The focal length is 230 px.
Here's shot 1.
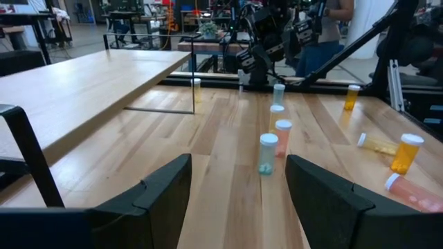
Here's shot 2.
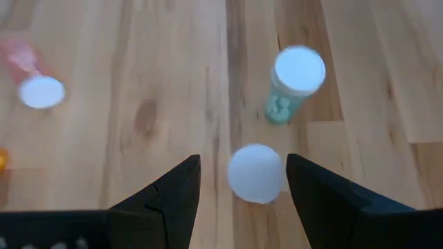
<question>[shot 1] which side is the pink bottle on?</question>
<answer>Right</answer>
